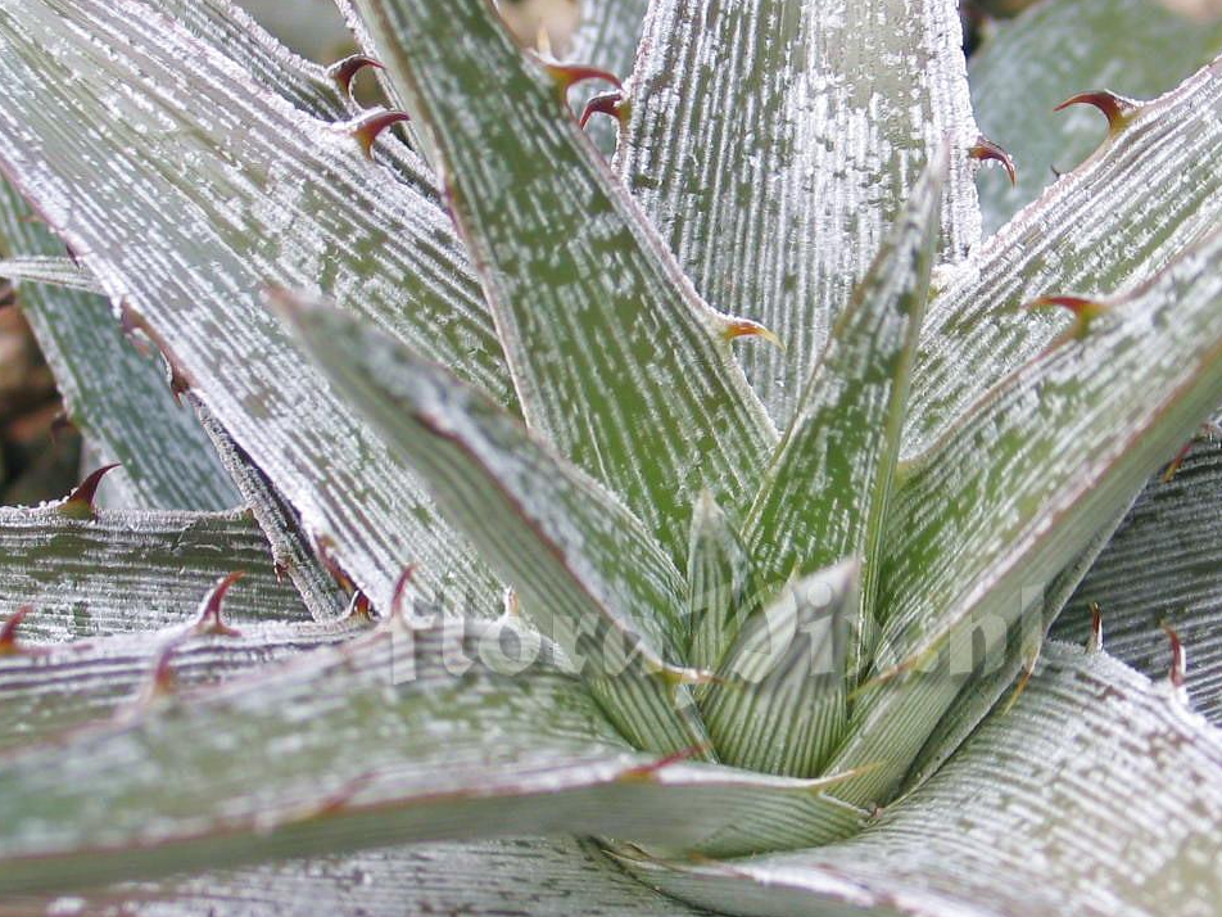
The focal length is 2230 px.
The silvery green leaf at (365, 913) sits 7 in from the camera.
